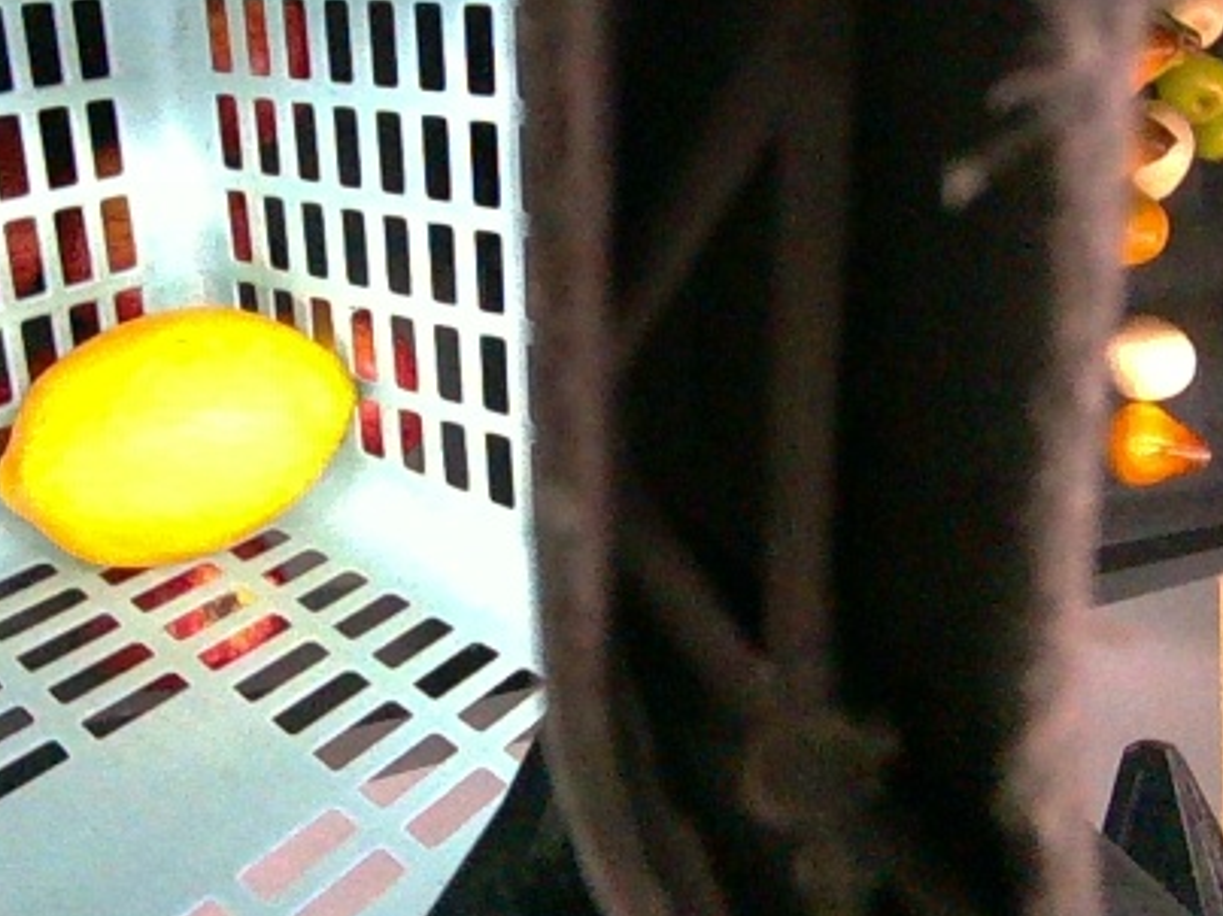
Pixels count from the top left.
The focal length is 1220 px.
Operator: In the real world, how wide is the lemon at column 189, row 426?
Robot: 8.0 cm
